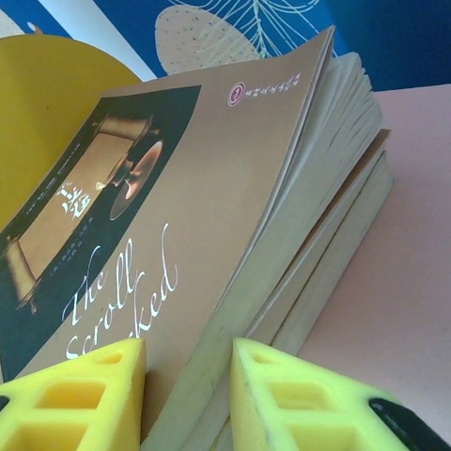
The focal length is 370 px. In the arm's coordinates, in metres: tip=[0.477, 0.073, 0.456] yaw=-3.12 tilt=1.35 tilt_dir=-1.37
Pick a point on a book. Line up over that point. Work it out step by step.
Book: pixel (163, 230)
Going straight down, the gripper lands at: (188, 357)
Offset right in the picture ~ -0.003 m
Offset up in the picture ~ 0.040 m
Picture right, in the arm's axes = (cos(yaw), sin(yaw)) = (cos(-3.12), sin(-3.12)) = (-1.000, -0.022)
Picture up, in the arm's axes = (-sin(yaw), cos(yaw)) = (0.022, -1.000)
Move = offset right * picture right + offset up * picture up = -0.003 * (-1.000, -0.022) + 0.040 * (0.022, -1.000) = (0.004, -0.040) m
New position = tip + move = (0.477, 0.073) + (0.004, -0.040) = (0.481, 0.033) m
Length of the move = sqrt(0.004**2 + (-0.040)**2) = 0.040 m
Lined up before the move (within 0.02 m)? 0.040 >= 0.02, so no
